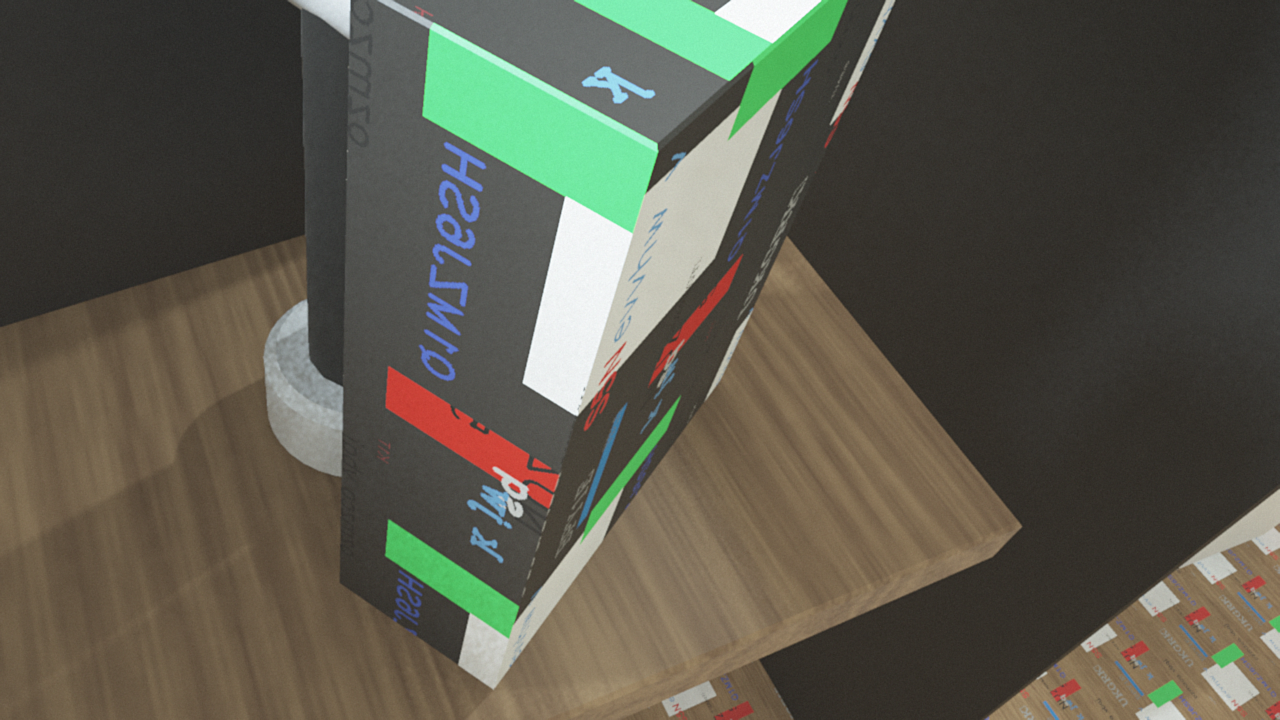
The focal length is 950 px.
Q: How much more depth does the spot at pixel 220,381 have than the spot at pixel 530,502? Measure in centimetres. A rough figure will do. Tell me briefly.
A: Something like 13 cm.
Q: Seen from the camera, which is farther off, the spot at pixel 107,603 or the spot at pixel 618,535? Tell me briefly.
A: The spot at pixel 618,535, by depth.
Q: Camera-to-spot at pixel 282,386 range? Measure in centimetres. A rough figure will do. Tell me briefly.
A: Depth: 32 cm.
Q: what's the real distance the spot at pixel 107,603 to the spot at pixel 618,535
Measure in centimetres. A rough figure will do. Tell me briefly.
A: Straight line: 17 cm.
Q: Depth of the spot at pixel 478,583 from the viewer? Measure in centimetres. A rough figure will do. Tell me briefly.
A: Close to 26 cm.
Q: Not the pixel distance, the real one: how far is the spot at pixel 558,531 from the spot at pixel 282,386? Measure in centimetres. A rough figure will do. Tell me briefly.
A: Roughly 12 cm.
